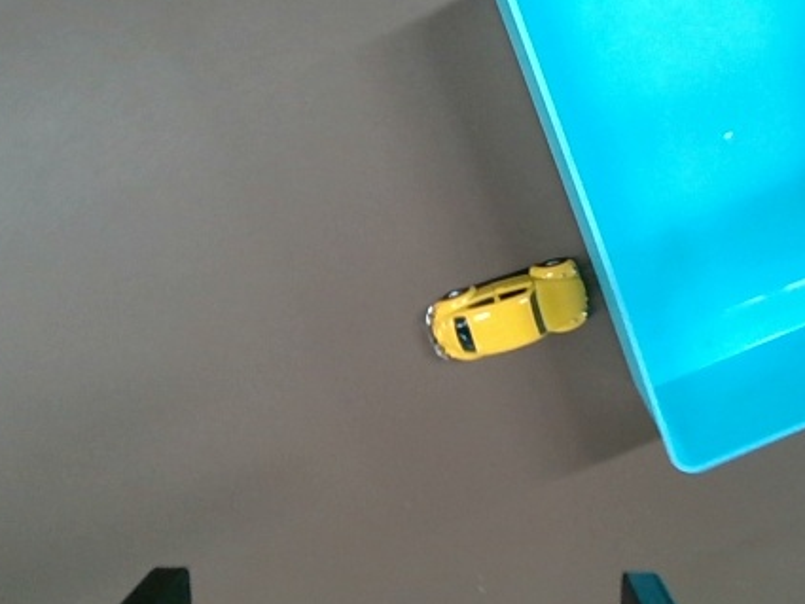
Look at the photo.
Operator: Does a move to the right take the gripper away from the yellow beetle car at pixel column 500, row 315?
Robot: Nope.
Operator: Which way across the photo must the yellow beetle car at pixel column 500, row 315 be dragged so that it reaches the turquoise bin at pixel column 769, row 55? Answer right or left.
Robot: Right.
Operator: The turquoise bin at pixel column 769, row 55 doesn't move. Which direction in the frame, up or down, does the yellow beetle car at pixel column 500, row 315 have to travel to reach it?
Robot: Up.
